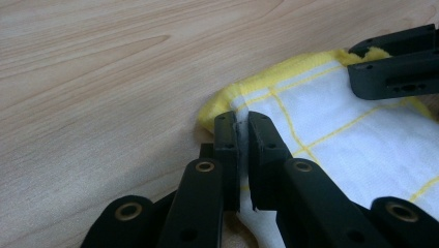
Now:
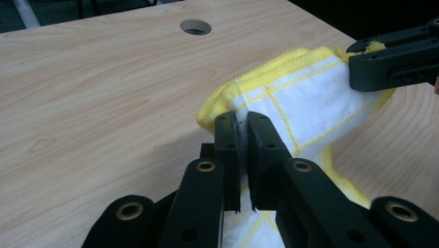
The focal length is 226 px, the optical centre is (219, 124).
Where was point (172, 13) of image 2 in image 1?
out of view
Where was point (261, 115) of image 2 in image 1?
moved
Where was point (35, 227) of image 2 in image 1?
out of view
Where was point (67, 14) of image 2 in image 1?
out of view
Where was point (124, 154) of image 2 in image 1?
[123, 143]
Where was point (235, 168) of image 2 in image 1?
on the gripper
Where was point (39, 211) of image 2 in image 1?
out of view
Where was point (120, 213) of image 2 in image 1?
on the gripper
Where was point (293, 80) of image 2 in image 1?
moved
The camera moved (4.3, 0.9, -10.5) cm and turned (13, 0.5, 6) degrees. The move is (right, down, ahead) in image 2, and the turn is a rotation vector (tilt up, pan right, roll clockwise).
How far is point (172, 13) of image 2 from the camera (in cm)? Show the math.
In image 1: out of view, so can't triangulate
Estimated depth ≈ 37.4 cm
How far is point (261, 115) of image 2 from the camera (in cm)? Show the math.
In image 1: it moved, so can't triangulate
Estimated depth ≈ 9.6 cm
